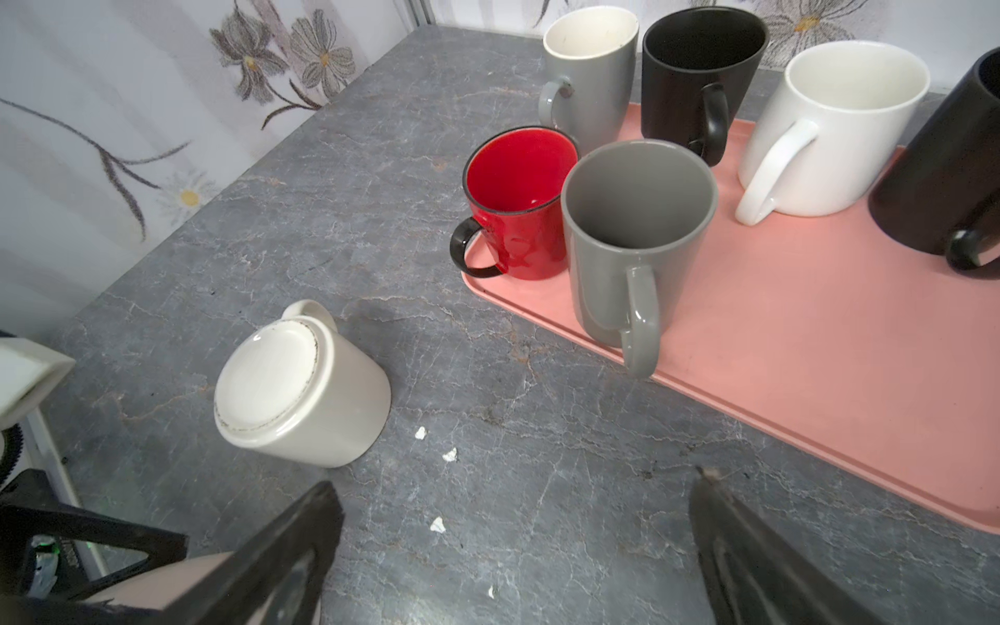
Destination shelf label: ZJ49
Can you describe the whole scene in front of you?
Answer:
I see a grey, marble-patterned surface with a pink tray holding several mugs in red, grey, black and white. A whitish mug lies upside down or tipped on the surface to the left, with a few small white bits near it. Behind are pale walls decorated with flowers, and dark gripper fingers show at the bottom edge.
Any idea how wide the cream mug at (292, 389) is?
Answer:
0.109 m
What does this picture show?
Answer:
It shows a group of mugs on a pink tray and one whitish mug off the tray with its base showing, all on a grey marbled surface.
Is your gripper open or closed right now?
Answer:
My gripper is open.
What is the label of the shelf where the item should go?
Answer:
The shelf label is ZJ49.
